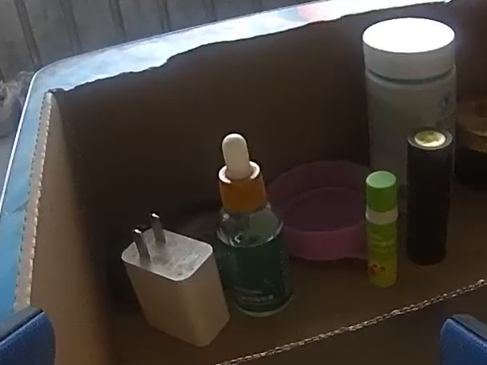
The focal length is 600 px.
If I tell a helper to swap the white plug charger with the black tube, in which direction would they carry the white plug charger across the image, left or right?
Right.
Seen from behind a backlit sign showing this photo, does the green lip balm appear to the left or right of the white plug charger?
Left.
To crop the green lip balm out of this picture while leaving the green dropper bottle at pixel (x=251, y=246) in, which edge, left or right, should the crop come from?
Right.
If this camera image were flipped horizontally twice, which side of the green dropper bottle at pixel (x=251, y=246) would the tall white bottle at pixel (x=408, y=98) be on: right or left?
Right.
Would a gripper entering from the left border of the photo reach the black tube sooner than one entering from the right border?
No.
